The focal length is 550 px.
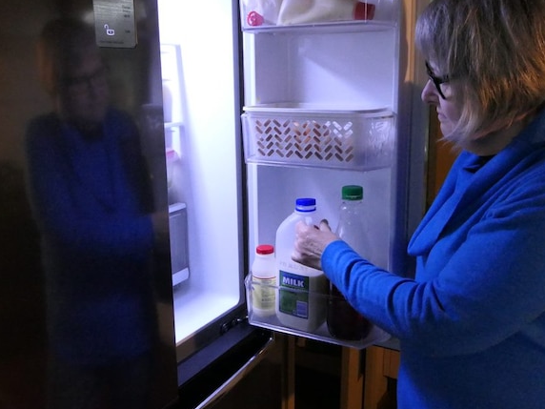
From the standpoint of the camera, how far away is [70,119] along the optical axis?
32.3 inches

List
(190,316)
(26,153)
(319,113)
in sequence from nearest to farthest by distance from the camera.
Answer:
(26,153) → (319,113) → (190,316)

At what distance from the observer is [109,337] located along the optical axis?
96cm

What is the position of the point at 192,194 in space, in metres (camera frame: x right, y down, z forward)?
(-0.22, -0.03, 1.53)

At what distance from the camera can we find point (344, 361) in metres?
2.17

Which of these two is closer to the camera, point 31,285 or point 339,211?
point 31,285

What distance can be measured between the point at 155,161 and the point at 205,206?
517mm

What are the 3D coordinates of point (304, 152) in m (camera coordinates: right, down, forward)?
(0.07, -0.12, 1.23)

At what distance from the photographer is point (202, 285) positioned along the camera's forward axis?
62.2 inches

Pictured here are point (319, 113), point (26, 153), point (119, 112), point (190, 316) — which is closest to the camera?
point (26, 153)

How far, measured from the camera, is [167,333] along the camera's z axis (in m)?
1.08

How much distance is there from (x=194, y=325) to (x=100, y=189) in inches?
22.8

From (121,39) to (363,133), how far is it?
0.53 m

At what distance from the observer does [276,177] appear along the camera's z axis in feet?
4.76

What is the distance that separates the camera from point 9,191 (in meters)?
0.75

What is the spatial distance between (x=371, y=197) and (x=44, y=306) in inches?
31.1

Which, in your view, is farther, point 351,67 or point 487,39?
point 351,67

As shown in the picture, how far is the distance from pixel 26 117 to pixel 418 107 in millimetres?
784

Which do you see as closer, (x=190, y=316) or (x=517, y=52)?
(x=517, y=52)

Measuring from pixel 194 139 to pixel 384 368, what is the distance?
1.52 metres

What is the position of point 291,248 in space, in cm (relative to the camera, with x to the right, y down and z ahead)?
(4, 10, 131)

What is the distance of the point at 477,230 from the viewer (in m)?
0.86

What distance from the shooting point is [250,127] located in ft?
4.21
